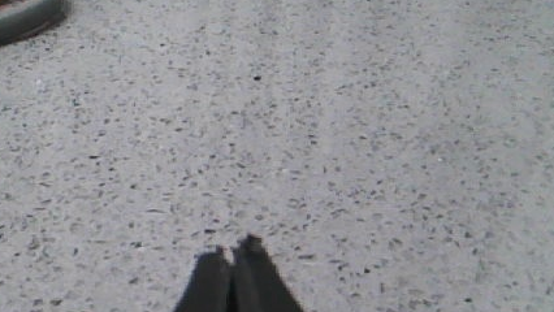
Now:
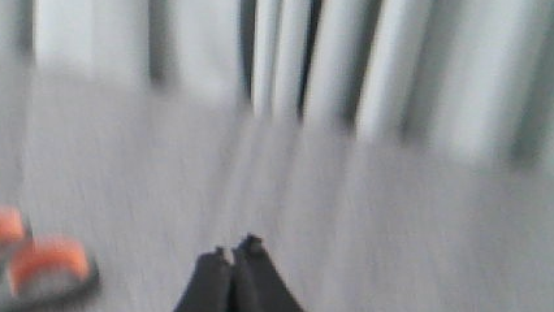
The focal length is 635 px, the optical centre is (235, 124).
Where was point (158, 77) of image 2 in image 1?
out of view
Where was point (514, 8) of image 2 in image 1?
out of view
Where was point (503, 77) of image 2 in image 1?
out of view
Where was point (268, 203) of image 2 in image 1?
out of view
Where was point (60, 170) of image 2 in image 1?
out of view
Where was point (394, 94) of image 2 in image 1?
out of view
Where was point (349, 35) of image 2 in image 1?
out of view
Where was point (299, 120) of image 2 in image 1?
out of view
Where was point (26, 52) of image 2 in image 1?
out of view
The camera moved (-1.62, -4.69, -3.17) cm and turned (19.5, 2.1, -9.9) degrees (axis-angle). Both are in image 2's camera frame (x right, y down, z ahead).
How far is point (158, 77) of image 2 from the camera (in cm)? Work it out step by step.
Match in image 1: out of view, so can't triangulate
Estimated depth ≈ 74.2 cm
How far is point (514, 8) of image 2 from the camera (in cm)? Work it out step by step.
Match in image 1: out of view, so can't triangulate
Estimated depth ≈ 65.4 cm
